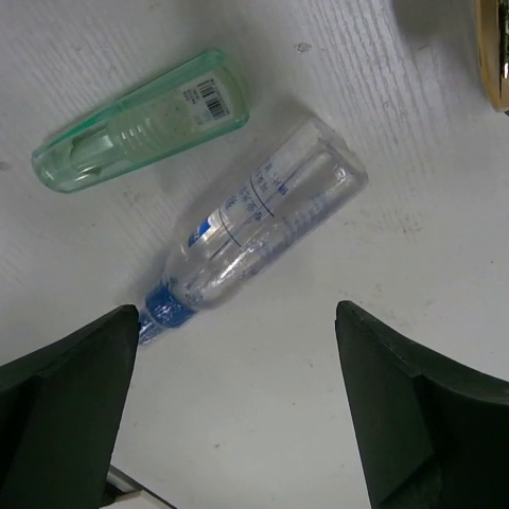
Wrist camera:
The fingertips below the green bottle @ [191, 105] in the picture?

yes

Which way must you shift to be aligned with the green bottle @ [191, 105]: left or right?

left

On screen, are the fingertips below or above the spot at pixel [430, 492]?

above

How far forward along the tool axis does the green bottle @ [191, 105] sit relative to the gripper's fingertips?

4.9 centimeters

